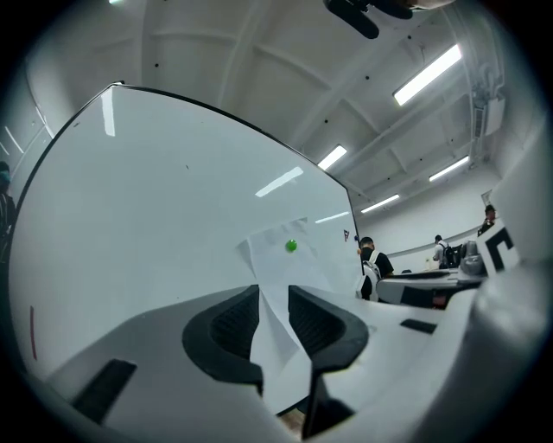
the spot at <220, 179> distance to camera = 28 cm
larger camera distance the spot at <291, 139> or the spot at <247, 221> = The spot at <291, 139>
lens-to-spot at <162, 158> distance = 21 cm
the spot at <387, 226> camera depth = 407 cm
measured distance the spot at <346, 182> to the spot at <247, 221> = 426 cm
